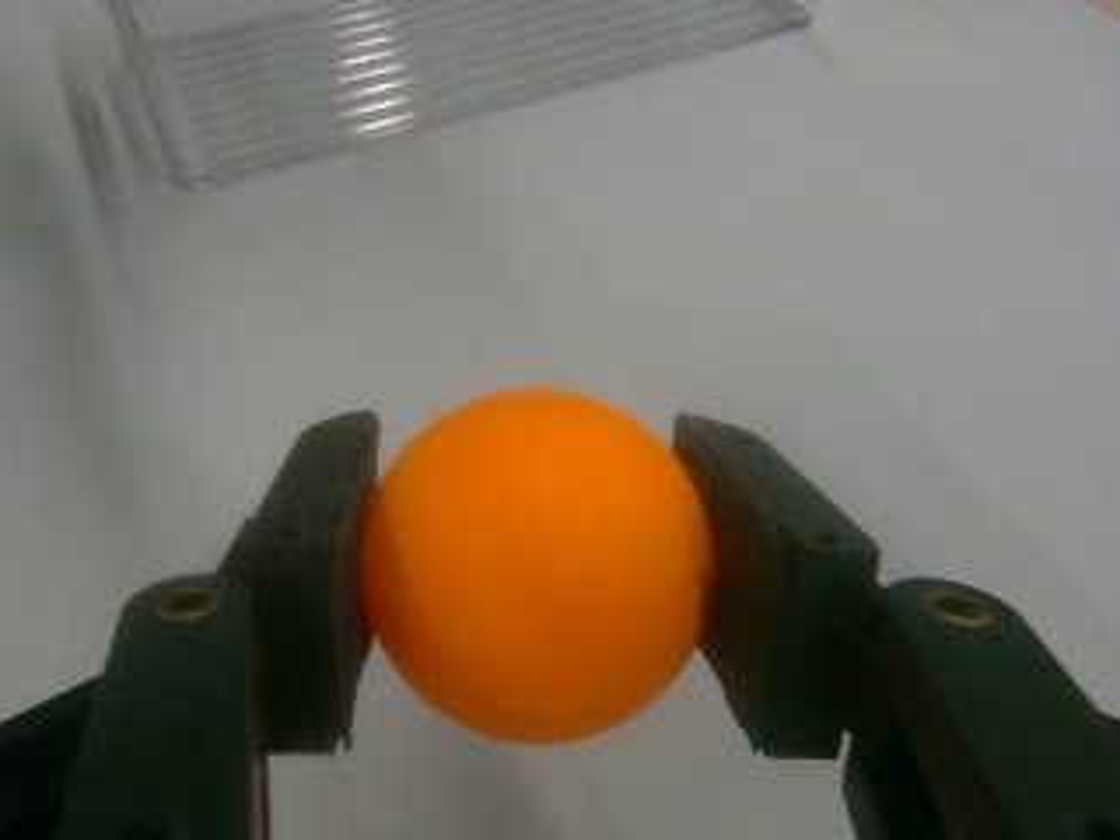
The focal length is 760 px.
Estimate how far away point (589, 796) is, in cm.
14.3
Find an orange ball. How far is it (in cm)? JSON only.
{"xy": [533, 533], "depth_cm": 6.3}
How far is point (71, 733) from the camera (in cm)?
6.3
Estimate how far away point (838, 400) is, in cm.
19.6
